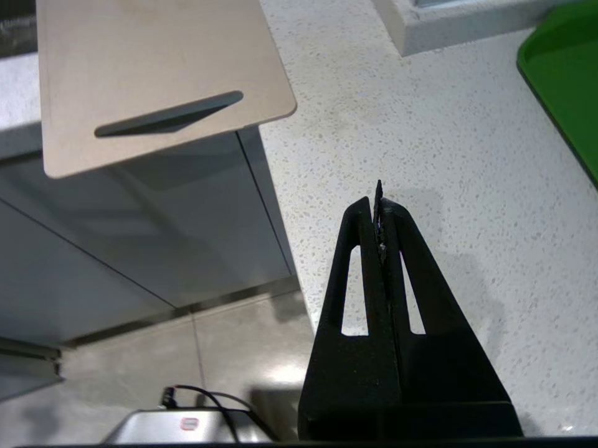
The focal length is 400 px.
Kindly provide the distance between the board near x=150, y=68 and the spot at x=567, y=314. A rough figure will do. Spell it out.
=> four hundred sixty-six millimetres
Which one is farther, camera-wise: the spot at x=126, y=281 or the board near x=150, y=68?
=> the spot at x=126, y=281
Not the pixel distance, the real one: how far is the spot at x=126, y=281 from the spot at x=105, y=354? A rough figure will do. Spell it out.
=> four hundred twenty-one millimetres
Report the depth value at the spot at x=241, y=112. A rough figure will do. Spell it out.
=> four hundred eleven millimetres
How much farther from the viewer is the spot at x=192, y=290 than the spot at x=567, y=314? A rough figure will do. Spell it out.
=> seven hundred two millimetres
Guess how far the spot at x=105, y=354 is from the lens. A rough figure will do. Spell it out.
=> one thousand one hundred forty-nine millimetres
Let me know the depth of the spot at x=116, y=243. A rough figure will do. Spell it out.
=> seven hundred four millimetres
